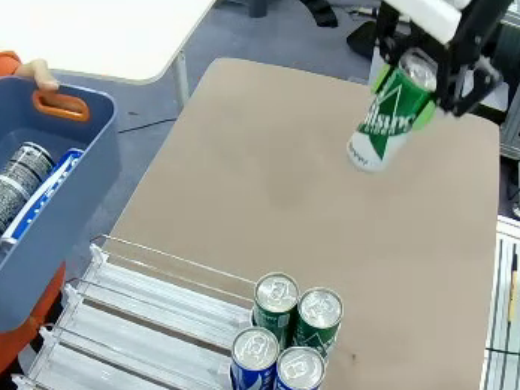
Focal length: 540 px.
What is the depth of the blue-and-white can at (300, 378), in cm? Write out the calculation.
Real span ≈ 4.8 cm
Edge pixels: (277, 371), (320, 385)
Apparent span = √((320 - 277)² + (385 - 371)²) = 45 px
Distance from the camera = focal length × real span / apparent span = 540 × 4.8 / 45 = 57.6 cm
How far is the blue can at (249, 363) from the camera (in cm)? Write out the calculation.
Real span ≈ 4.6 cm
Edge pixels: (231, 361), (274, 367)
Apparent span = √((274 - 231)² + (367 - 361)²) = 43 px
Distance from the camera = focal length × real span / apparent span = 540 × 4.6 / 43 = 57.8 cm
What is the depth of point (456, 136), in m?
0.912
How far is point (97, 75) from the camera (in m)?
1.082
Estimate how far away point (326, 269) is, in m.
0.782
